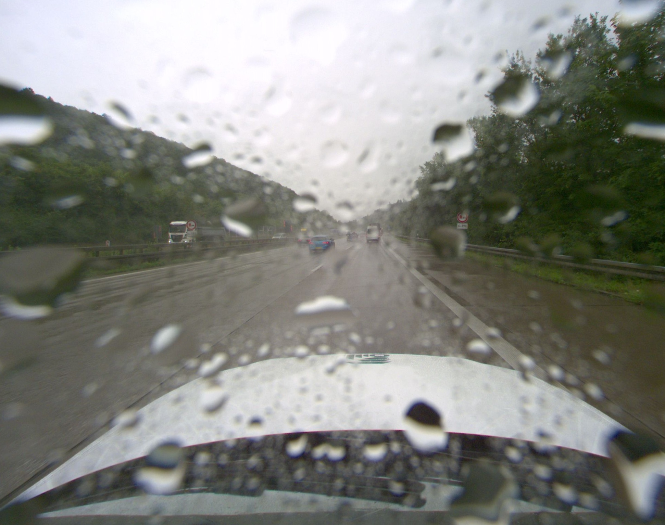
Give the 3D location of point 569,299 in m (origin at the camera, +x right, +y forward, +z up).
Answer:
(5.05, 6.78, -0.78)

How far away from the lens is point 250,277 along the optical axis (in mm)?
12045

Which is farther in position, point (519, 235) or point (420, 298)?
point (519, 235)

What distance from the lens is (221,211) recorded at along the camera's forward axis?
81.0 ft

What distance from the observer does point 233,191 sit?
24611 mm

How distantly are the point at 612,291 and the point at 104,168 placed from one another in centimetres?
5985

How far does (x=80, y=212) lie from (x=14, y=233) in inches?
464

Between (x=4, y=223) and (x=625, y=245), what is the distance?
48797 mm

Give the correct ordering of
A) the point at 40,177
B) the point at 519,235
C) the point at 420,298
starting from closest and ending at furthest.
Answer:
the point at 420,298 → the point at 519,235 → the point at 40,177

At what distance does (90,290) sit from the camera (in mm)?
10496

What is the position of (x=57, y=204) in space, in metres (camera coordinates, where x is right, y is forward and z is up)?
(-33.19, 42.71, 7.21)

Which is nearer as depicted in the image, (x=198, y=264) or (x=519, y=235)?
(x=519, y=235)

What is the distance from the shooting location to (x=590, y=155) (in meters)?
13.9

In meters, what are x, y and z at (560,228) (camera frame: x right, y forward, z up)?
(11.45, 15.63, 1.67)

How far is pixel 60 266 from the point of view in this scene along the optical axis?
1288 centimetres

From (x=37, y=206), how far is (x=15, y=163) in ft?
17.8

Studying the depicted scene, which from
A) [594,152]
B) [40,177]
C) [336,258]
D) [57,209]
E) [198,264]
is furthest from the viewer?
[57,209]

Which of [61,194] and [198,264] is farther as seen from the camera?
[61,194]

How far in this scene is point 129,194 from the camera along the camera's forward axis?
52432 millimetres

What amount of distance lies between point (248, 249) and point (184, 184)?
8.79 meters

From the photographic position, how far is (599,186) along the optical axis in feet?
43.7

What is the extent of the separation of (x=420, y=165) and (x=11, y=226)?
48101mm

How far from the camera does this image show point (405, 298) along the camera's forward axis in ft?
25.0
